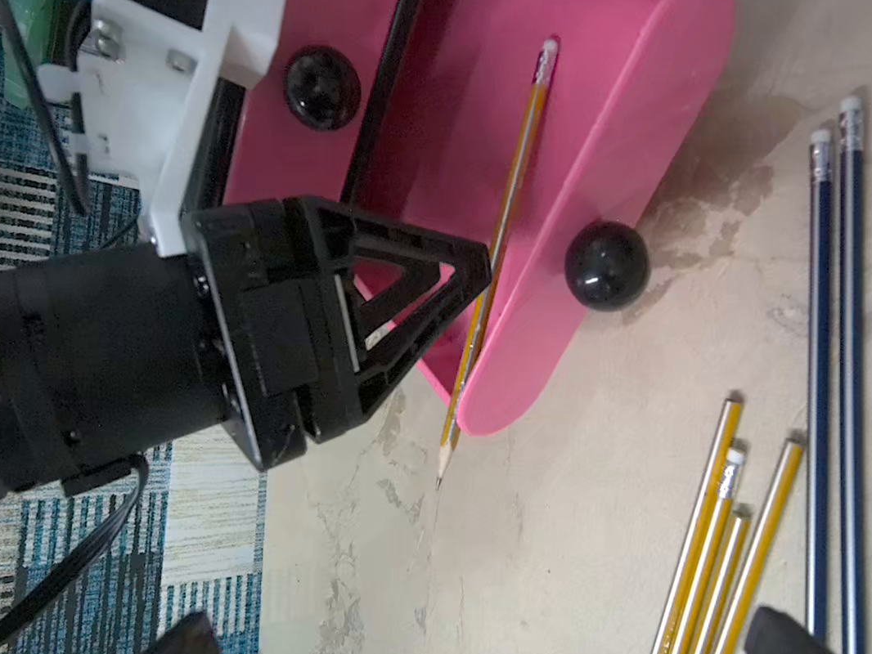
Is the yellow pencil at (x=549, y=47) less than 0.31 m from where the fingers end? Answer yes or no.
yes
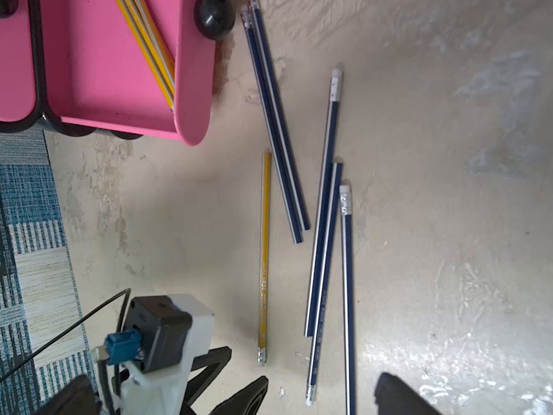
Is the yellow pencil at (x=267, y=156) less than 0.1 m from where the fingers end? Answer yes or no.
no
